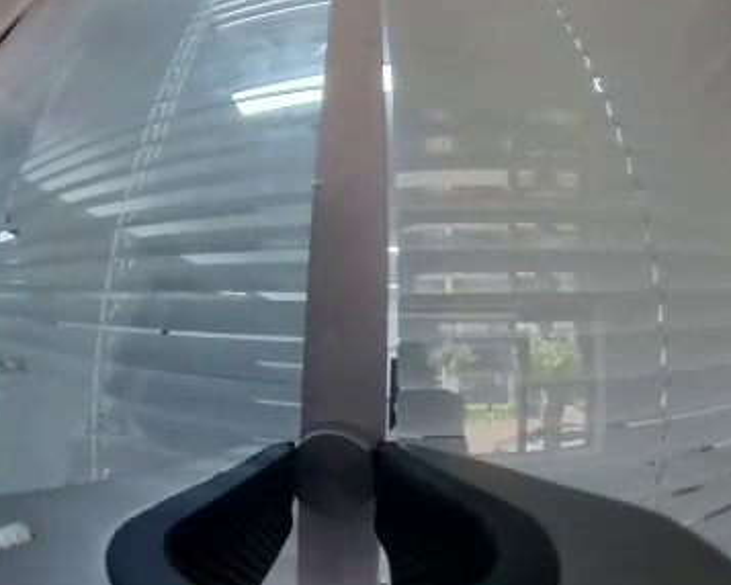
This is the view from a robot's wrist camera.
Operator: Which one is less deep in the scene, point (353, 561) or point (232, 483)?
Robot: point (232, 483)
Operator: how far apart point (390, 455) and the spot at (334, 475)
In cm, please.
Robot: ~2.4 cm
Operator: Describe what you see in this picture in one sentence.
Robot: Two black gripper fingers are on either side of a dark round object in front of a vertical bar, with window blinds and glass behind showing reflections and a building with greenery outside.
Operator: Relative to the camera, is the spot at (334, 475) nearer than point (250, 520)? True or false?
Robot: false
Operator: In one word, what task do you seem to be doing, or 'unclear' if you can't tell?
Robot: Unclear
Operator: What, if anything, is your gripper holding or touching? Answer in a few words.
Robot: Seemingly a dark round object
